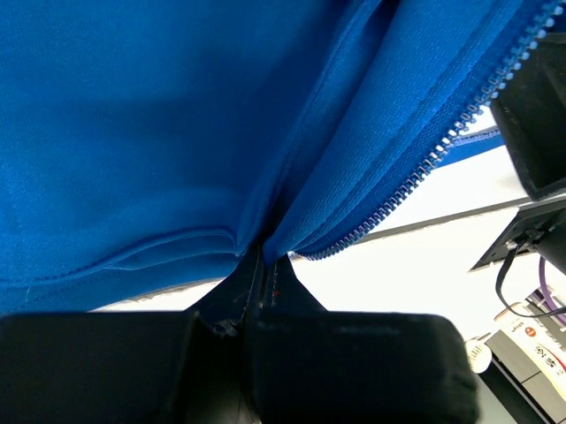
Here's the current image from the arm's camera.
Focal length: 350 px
Query: Camera-to-point 94,48 range? Round it.
Result: 4 inches
Query: Camera-to-point 385,208 range? Round it.
Result: 5 inches
Query: Camera-to-point 312,281 range? Round it.
Result: 10 inches
Query: Camera-to-point 393,241 range? Round it.
Result: 11 inches
Query: Camera-to-point 489,303 range? Round it.
Result: 23 inches
Query: Camera-to-point 77,197 range? Round it.
Result: 6 inches
